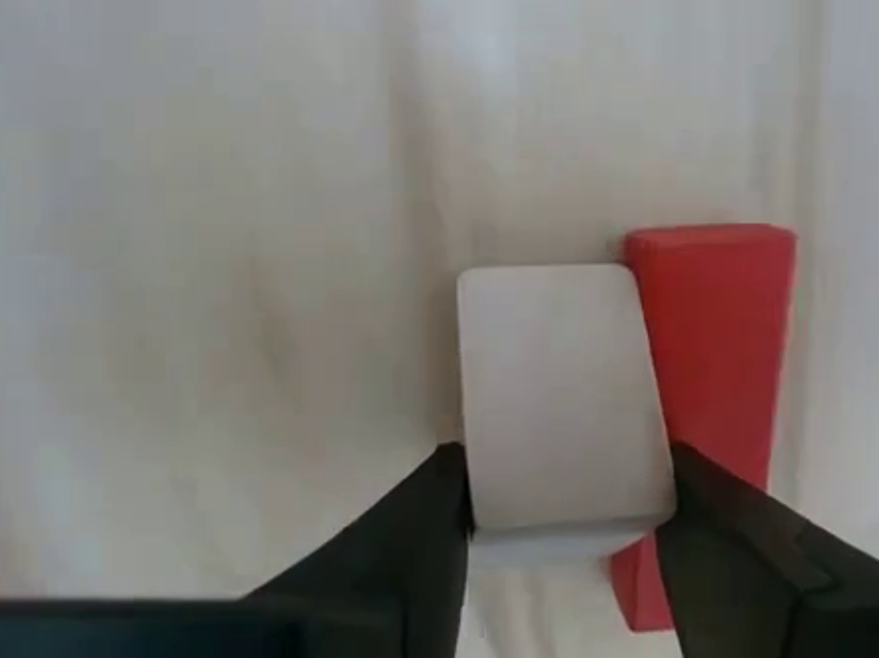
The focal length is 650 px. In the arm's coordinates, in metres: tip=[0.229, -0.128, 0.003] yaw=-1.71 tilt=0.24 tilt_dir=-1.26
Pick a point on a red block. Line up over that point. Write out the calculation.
Red block: pixel (712, 270)
Where the gripper would land: (556, 473)
Error right in the image ≈ 0.021 m
Error up in the image ≈ 0.034 m
Image right, in the arm's axes = (cos(yaw), sin(yaw)) = (cos(-1.71), sin(-1.71)) = (-0.139, -0.990)
Image up, in the arm's axes = (-sin(yaw), cos(yaw)) = (0.990, -0.139)
Move = error right × image right + error up × image up = 0.021 × (-0.139, -0.990) + 0.034 × (0.990, -0.139) = (0.031, -0.026) m
New position = tip + move = (0.229, -0.128) + (0.031, -0.026) = (0.260, -0.154) m
Distance to move = √(0.031² + (-0.026)²) = 0.040 m
Lined up before moving (within 0.02 m)? 0.040 ≥ 0.02, so no
